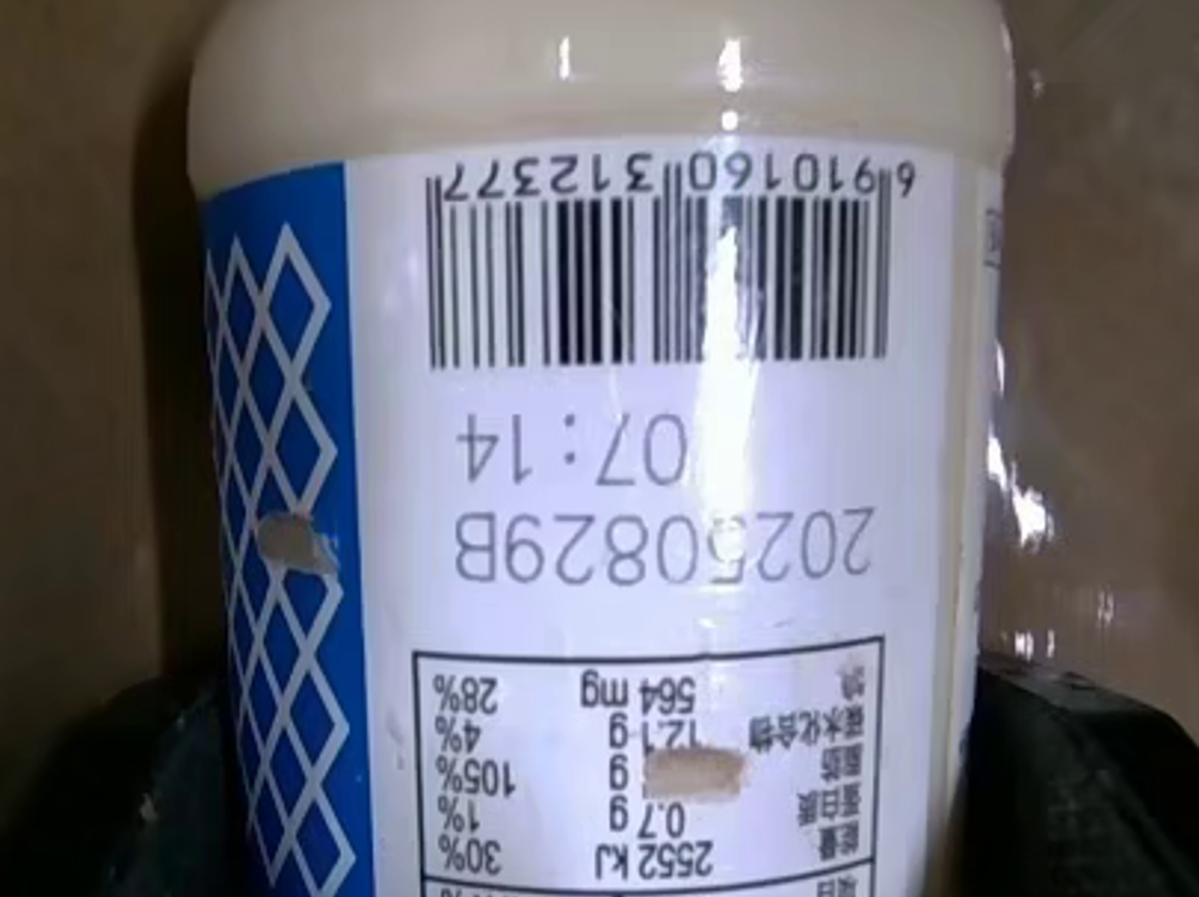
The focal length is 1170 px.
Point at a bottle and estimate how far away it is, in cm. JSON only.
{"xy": [593, 179], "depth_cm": 6.5}
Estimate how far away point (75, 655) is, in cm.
9.1
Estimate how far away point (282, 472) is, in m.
0.074
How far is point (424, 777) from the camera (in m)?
0.072
